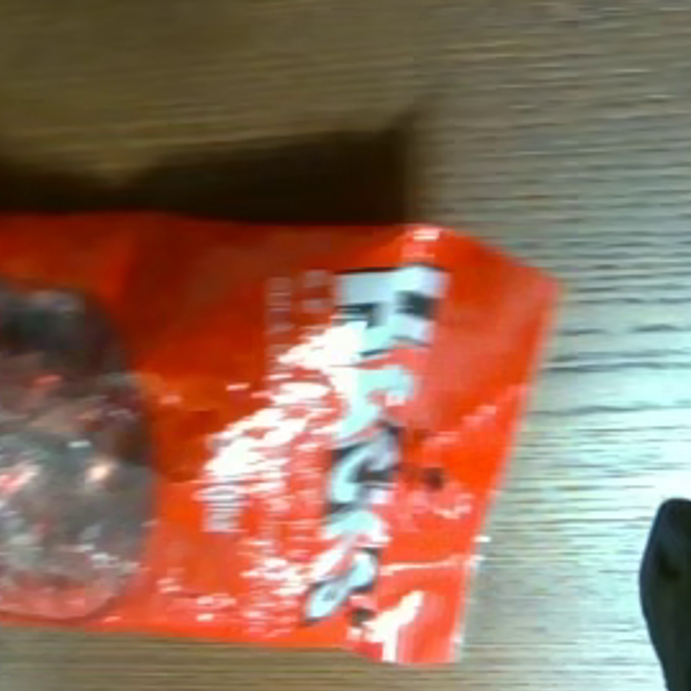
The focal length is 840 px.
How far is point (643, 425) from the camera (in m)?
0.18
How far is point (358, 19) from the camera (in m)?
0.16
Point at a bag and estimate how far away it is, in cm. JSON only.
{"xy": [150, 419], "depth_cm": 15.5}
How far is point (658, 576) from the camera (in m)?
0.09
